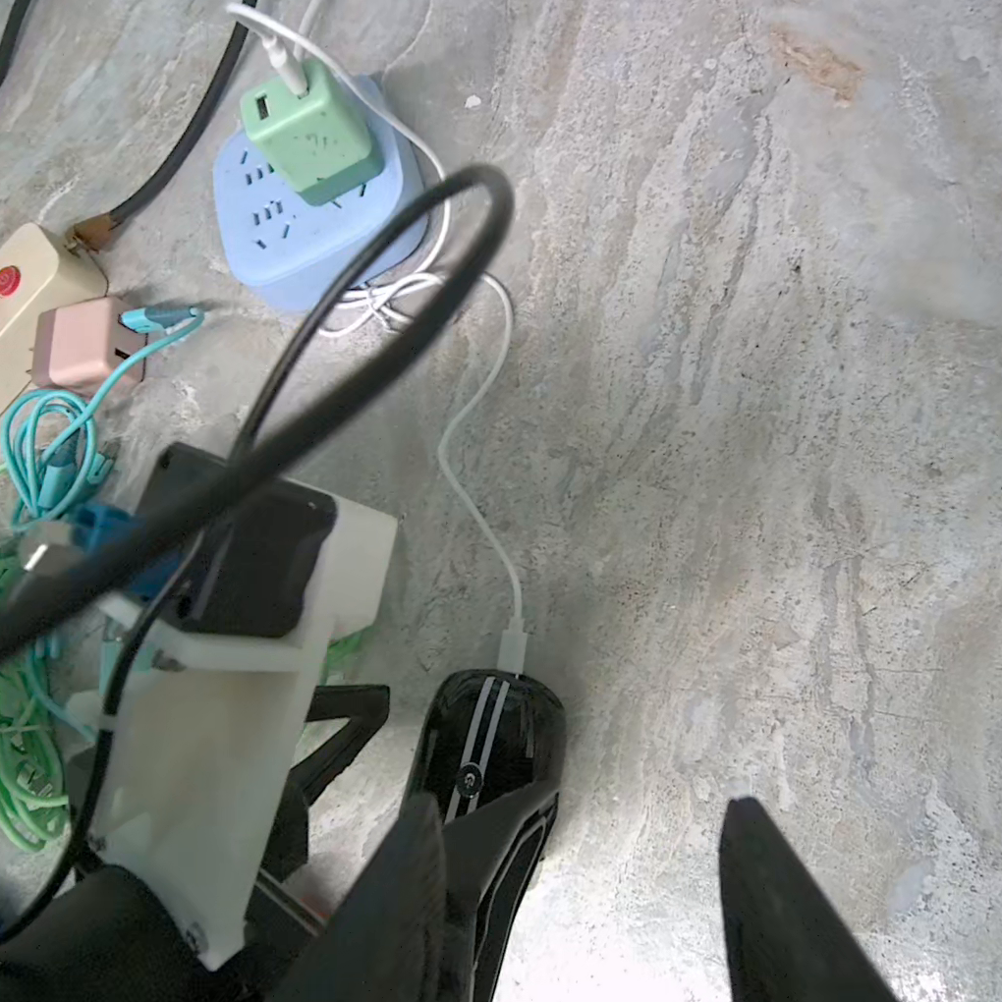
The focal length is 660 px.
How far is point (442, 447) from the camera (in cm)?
30.9
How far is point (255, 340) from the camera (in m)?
0.349
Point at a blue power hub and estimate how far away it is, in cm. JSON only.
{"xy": [290, 243], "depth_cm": 31.7}
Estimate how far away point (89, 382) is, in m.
0.344
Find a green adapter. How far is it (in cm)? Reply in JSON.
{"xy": [309, 133], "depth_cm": 28.5}
